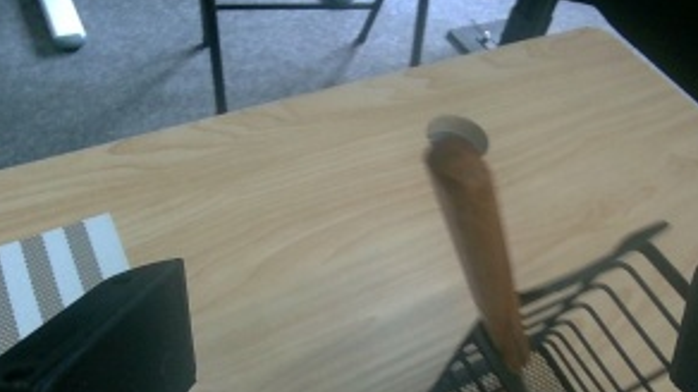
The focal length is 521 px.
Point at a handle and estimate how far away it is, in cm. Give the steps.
Location: (477, 247)
Endpoints: (457, 252), (508, 242)
Size in pixels = √((508 − 457)² + (252 − 242)²) = 52 px
Real size ≈ 1.2 cm
Depth = focal length × real size / size in pixels = 521 × 1.2 / 52 = 12.0 cm
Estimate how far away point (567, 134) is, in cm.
42.3
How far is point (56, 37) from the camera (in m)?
1.206
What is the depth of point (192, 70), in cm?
125.9
